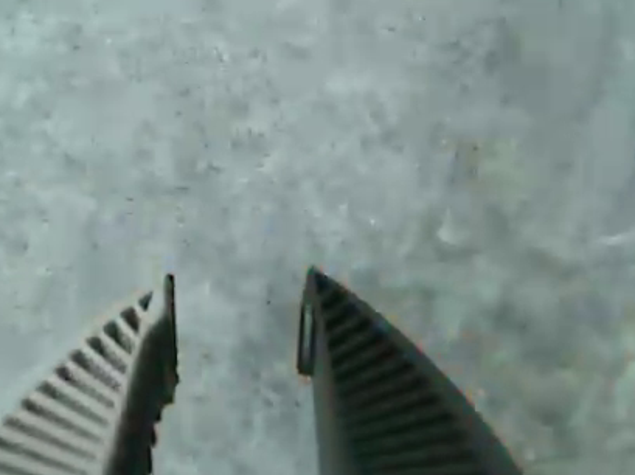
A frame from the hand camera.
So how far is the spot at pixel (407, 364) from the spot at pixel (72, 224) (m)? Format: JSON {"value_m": 0.093}
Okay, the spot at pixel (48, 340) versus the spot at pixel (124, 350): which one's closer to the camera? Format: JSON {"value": "spot at pixel (124, 350)"}
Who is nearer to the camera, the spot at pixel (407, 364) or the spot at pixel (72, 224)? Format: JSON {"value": "spot at pixel (407, 364)"}
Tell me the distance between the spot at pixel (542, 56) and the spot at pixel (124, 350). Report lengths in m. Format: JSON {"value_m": 0.130}
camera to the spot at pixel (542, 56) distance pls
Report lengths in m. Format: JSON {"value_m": 0.181}
